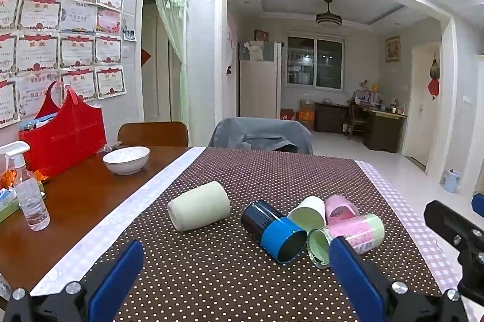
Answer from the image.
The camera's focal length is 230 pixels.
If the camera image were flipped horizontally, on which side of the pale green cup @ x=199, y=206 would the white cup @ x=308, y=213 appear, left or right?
left
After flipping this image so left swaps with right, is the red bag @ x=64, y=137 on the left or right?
right
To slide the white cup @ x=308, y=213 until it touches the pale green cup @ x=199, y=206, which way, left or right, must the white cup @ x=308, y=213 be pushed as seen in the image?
left
